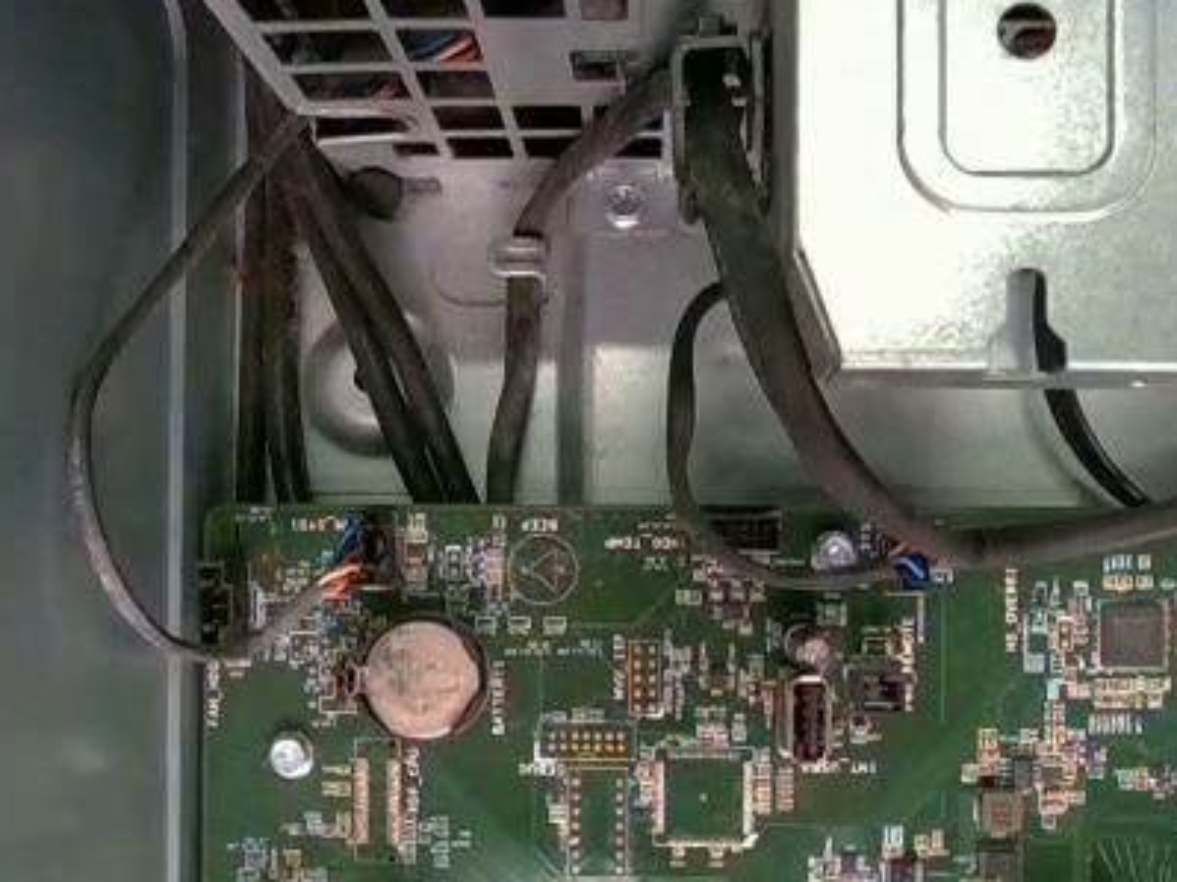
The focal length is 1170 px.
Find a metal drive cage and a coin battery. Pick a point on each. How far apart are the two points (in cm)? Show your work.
Metal drive cage: pixel (1013, 113), depth ≈ 12.1 cm
Coin battery: pixel (420, 679), depth ≈ 19.8 cm
Offset in the image plane ≈ 10.0 cm
Depth offset = 19.8 - 12.1 = 7.7 cm
Straight-line distance = √(offset in the image plane² + depth offset²) = √(10.0² + 7.7²) = 12.6 cm
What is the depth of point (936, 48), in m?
0.121
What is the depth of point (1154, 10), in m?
0.120
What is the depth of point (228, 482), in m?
0.215
